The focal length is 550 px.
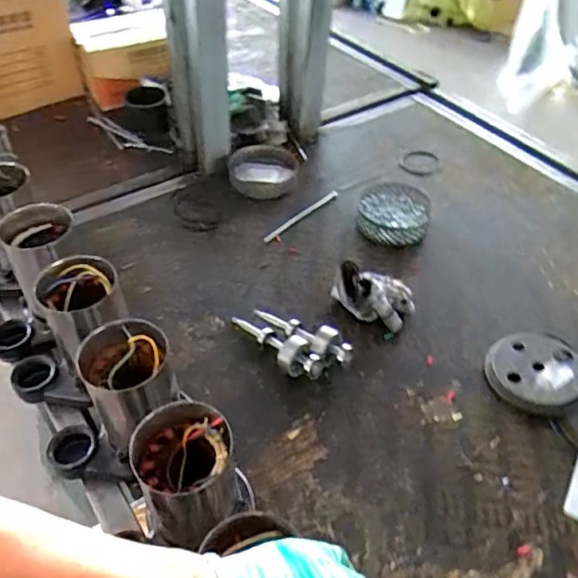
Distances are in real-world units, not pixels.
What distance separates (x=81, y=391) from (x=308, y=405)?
0.293 metres

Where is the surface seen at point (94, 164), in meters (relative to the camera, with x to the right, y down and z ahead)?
(-0.395, -0.253, 1.116)

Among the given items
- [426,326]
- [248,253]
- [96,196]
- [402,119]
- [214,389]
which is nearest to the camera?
[214,389]

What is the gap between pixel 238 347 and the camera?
2.603 ft

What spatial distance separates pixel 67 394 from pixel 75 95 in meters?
0.862

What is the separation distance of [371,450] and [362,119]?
818mm

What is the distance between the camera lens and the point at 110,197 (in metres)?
1.031

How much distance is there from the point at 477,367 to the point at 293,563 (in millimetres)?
490

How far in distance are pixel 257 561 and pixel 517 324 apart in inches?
23.48

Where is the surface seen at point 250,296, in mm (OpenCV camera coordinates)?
(-61, 11, 869)

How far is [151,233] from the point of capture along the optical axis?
3.110ft

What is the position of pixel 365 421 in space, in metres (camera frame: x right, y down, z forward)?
(0.099, 0.172, 0.712)

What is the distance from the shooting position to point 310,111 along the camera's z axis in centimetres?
117.7

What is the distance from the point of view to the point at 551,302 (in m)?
0.857

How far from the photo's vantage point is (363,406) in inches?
28.52

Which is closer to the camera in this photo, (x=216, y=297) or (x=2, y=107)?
(x=216, y=297)

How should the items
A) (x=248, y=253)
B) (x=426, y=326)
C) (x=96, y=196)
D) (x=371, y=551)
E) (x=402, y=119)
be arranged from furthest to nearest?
1. (x=402, y=119)
2. (x=96, y=196)
3. (x=248, y=253)
4. (x=426, y=326)
5. (x=371, y=551)

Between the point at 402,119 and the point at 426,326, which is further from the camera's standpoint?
the point at 402,119

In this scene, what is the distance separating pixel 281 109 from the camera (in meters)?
1.202

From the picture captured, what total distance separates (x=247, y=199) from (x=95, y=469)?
22.30 inches

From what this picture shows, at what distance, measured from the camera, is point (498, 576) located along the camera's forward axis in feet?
1.924

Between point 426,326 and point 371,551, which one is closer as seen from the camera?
point 371,551

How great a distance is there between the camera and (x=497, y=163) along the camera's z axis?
1143 millimetres
